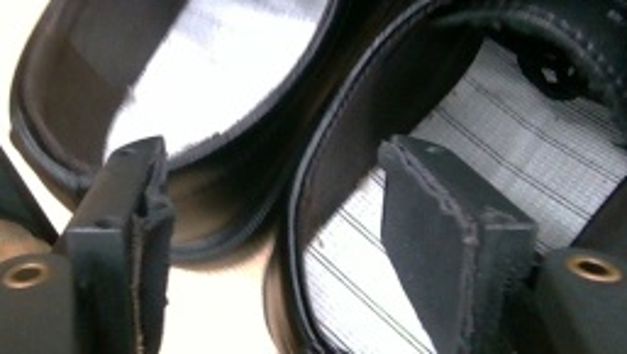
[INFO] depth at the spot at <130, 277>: 70 millimetres
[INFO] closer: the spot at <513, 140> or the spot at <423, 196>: the spot at <423, 196>
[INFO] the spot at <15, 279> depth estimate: 63 millimetres
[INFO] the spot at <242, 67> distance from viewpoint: 219 millimetres
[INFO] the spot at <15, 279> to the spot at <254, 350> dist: 148 millimetres
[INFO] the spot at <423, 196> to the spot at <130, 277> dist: 46 millimetres
